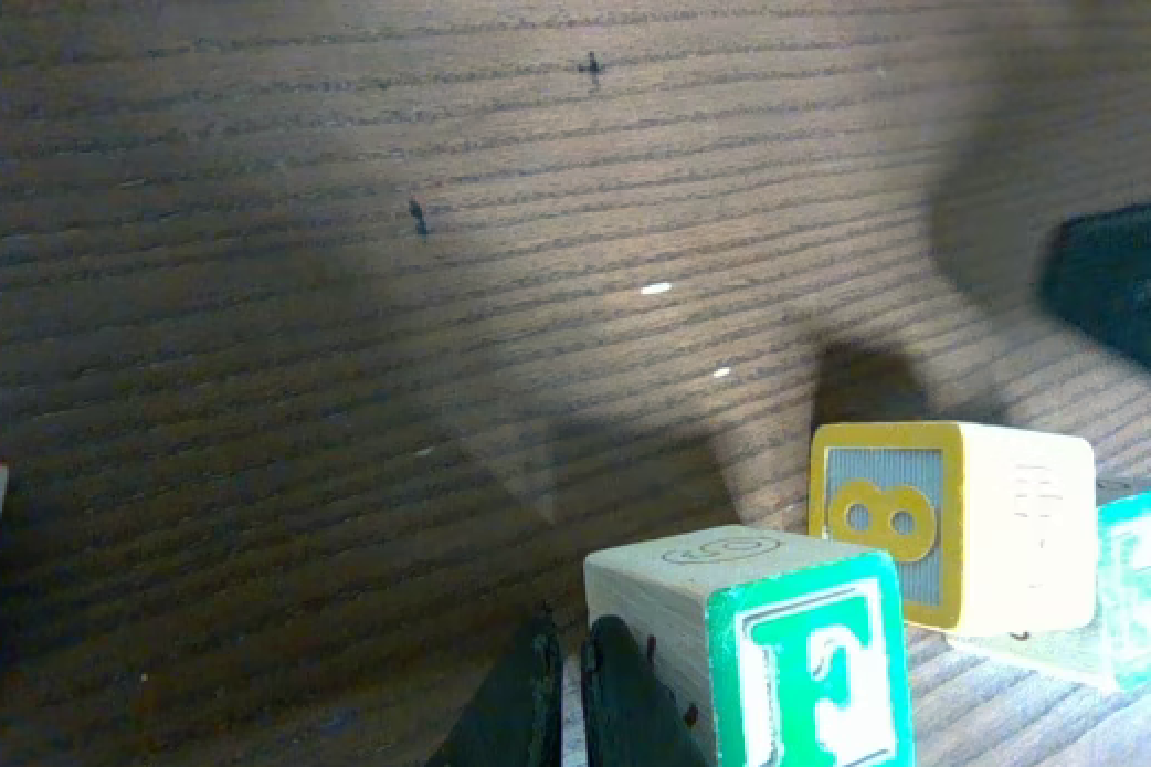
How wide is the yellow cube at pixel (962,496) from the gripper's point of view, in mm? About 29 mm.
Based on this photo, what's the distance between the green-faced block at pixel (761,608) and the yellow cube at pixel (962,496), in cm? About 4.0 cm.
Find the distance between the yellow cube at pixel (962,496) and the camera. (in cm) About 10.1 cm.
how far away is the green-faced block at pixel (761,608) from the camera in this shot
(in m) About 0.082 m.
